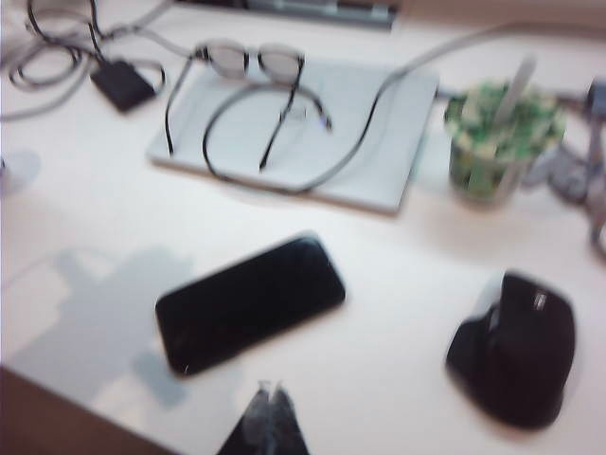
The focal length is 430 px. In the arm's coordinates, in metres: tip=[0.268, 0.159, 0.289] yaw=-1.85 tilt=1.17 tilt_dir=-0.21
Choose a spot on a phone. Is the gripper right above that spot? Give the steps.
Phone: at (248, 302)
Where the gripper would land: below the picture
Offset right in the picture ≈ -0.089 m
Offset up in the picture ≈ 0.140 m
Picture right, in the arm's axes = (cos(yaw), sin(yaw)) = (cos(-1.85), sin(-1.85)) = (-0.276, -0.961)
Picture up, in the arm's axes = (-sin(yaw), cos(yaw)) = (0.961, -0.276)
Move = offset right × picture right + offset up × picture up = -0.089 × (-0.276, -0.961) + 0.140 × (0.961, -0.276) = (0.159, 0.047) m
Target = tip + move = (0.268, 0.159) + (0.159, 0.047) = (0.427, 0.206) m
Length of the move = √(0.159² + 0.047²) = 0.166 m
Lined up (within 0.02 m)? 0.166 ≥ 0.02, so no
